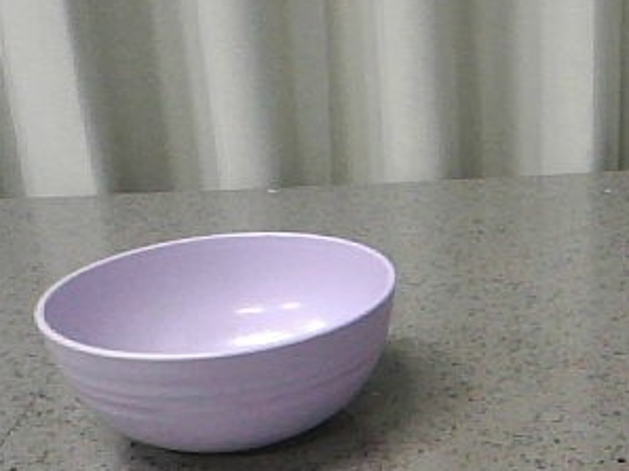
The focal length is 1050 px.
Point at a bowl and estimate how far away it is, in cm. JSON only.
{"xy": [210, 368], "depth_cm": 34.1}
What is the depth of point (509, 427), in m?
0.408
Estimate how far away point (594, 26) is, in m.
0.737
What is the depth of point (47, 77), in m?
0.736
